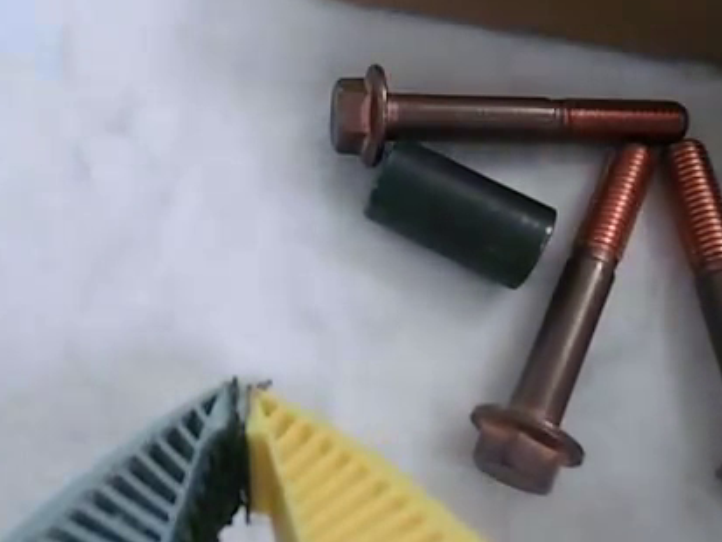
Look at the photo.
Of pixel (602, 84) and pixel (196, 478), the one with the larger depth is pixel (602, 84).
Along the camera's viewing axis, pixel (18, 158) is 168mm out.
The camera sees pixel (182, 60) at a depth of 179mm.
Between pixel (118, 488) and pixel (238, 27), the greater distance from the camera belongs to pixel (238, 27).
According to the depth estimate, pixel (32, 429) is 151mm from the camera.
